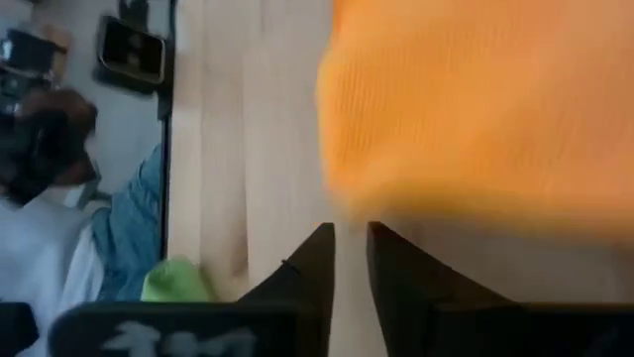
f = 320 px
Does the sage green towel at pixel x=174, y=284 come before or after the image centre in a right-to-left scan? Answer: after
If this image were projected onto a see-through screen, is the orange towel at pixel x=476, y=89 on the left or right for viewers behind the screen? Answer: left
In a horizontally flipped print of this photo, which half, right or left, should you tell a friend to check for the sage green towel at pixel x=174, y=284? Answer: right
